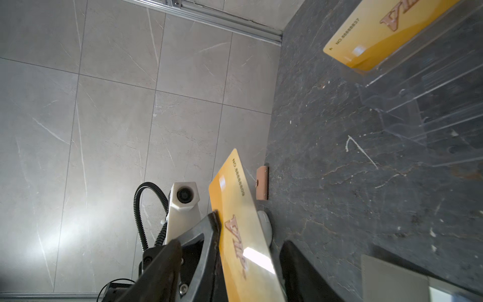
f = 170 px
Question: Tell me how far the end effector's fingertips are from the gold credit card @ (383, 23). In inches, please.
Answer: About 7.9 inches.

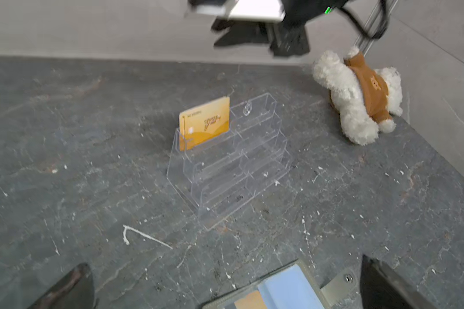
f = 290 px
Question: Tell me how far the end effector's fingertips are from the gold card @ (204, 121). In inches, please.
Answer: About 13.1 inches.

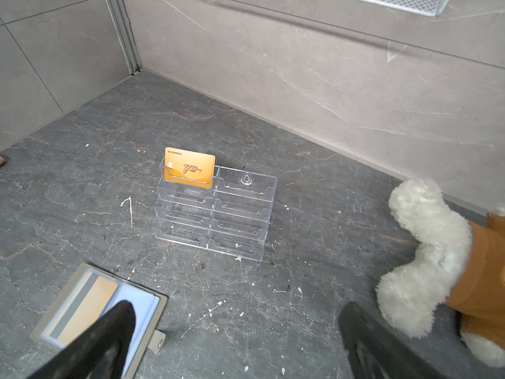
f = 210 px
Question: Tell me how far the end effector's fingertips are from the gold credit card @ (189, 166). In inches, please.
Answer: About 11.8 inches.

